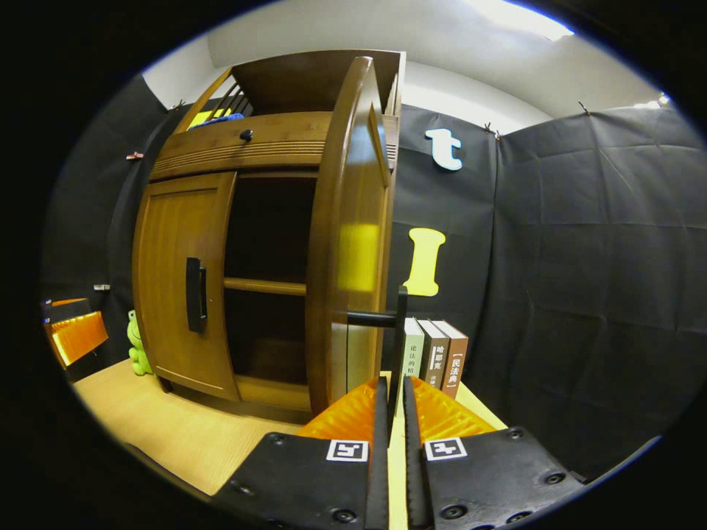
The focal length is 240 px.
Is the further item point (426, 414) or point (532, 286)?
point (532, 286)

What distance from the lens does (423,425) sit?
0.075 m

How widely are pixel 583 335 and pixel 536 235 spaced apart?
1.698 ft

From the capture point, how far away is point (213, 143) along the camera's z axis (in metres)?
0.382

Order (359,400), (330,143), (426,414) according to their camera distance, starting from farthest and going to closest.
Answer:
(330,143) → (359,400) → (426,414)

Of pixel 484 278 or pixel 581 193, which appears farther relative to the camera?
pixel 484 278

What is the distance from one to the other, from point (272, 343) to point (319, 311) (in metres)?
0.722

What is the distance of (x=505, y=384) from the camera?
788mm

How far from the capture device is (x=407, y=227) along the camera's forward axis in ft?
3.329

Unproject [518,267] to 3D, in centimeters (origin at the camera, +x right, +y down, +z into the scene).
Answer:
(72.3, 0.9, 85.8)

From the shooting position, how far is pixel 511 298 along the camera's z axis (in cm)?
87.7

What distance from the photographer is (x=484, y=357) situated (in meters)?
0.963

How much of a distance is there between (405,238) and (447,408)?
0.971 metres

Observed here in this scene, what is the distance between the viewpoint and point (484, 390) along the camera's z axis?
898 millimetres

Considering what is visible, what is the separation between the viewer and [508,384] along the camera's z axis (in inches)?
30.45

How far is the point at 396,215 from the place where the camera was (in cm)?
101.0

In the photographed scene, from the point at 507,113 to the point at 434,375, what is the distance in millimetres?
2046

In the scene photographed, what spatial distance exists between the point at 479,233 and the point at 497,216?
151mm

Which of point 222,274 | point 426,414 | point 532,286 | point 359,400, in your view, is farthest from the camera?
point 532,286

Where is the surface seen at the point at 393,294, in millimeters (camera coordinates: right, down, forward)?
(176, 146, 1024)

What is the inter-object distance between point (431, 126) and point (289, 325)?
127.3 centimetres

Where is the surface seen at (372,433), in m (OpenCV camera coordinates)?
(0.004, 0.078, 0.073)

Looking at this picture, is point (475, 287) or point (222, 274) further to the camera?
point (475, 287)
